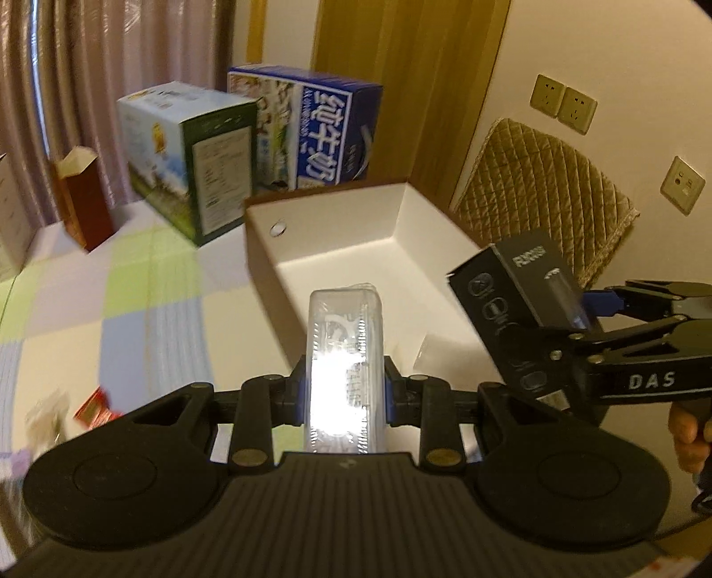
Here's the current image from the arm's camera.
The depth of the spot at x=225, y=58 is 103.4 centimeters.
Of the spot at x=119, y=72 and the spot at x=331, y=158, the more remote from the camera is the spot at x=119, y=72.
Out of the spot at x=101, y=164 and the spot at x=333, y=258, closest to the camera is the spot at x=333, y=258.
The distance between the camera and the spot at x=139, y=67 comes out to 85.0 centimeters.
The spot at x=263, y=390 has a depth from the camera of 9.4 centimeters.
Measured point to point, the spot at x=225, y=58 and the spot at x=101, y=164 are 67.0 centimeters apart.
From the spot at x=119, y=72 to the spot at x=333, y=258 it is 118.1 centimeters.
